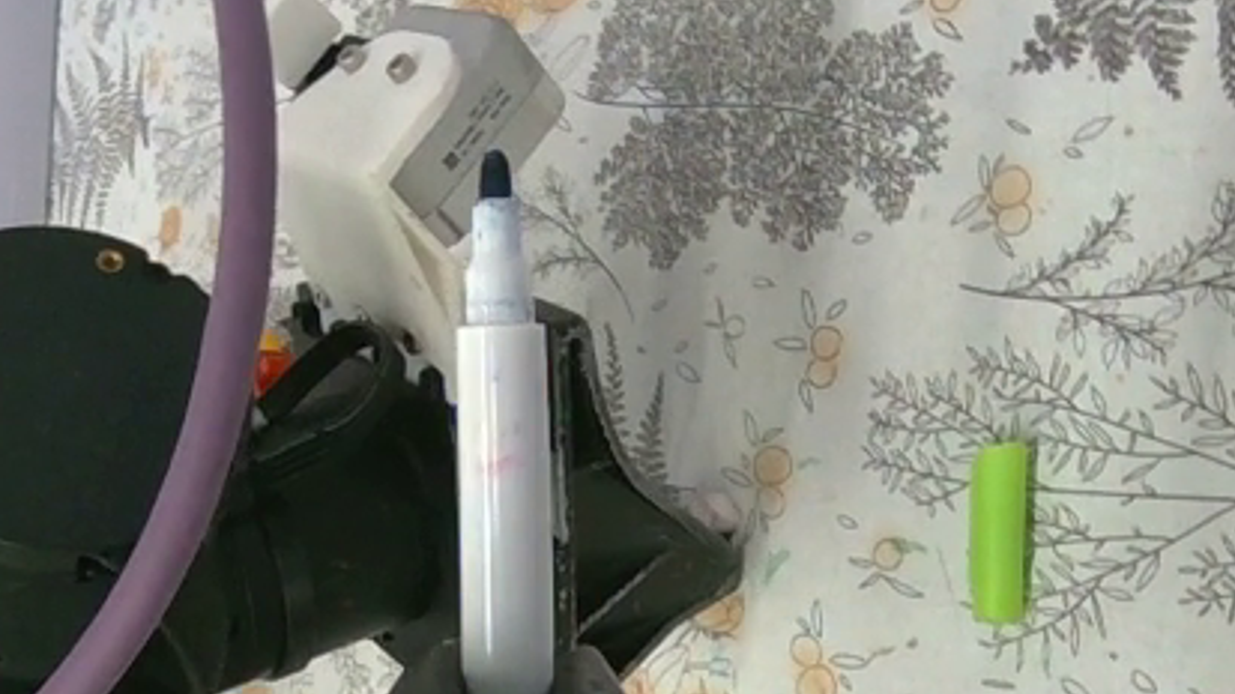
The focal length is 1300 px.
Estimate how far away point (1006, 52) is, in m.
0.30
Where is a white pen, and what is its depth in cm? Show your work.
Location: (497, 438)
Edge pixels: (459, 584), (557, 584)
Size in pixels = 557 - 459 = 98 px
True size ≈ 1.0 cm
Depth = focal length × true size / size in pixels = 1300 × 1.0 / 98 = 13.3 cm
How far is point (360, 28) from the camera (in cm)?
50.2
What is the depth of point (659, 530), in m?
0.33
